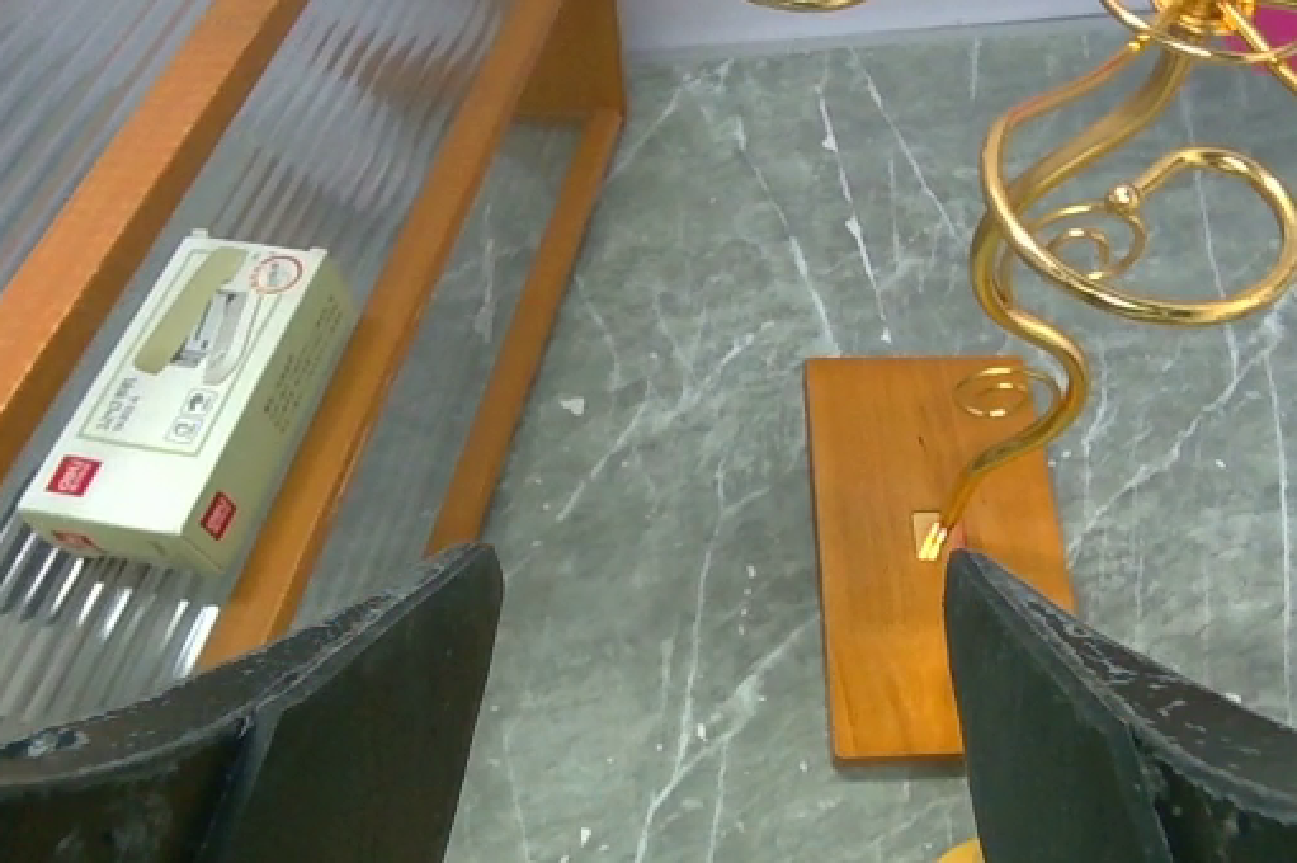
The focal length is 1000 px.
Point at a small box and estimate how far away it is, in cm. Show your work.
Pixel: (163, 473)
Endpoints: (114, 554), (301, 249)
Size in the image = sqrt((301 - 114)**2 + (554 - 249)**2) = 358 px
Physical size ~ 11.7 cm
Depth = focal length * physical size / size in the image = 1000 * 11.7 / 358 = 32.7 cm
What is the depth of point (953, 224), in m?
0.618
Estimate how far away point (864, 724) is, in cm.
44.0
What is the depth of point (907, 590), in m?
0.474
